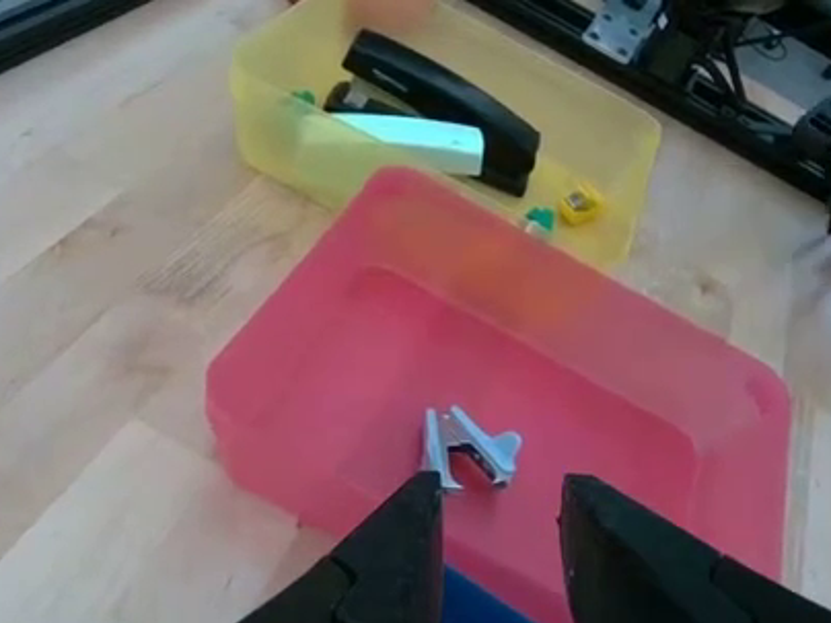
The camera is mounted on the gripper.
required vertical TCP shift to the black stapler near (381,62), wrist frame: 101 millimeters up
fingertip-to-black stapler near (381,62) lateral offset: 47 millimeters to the left
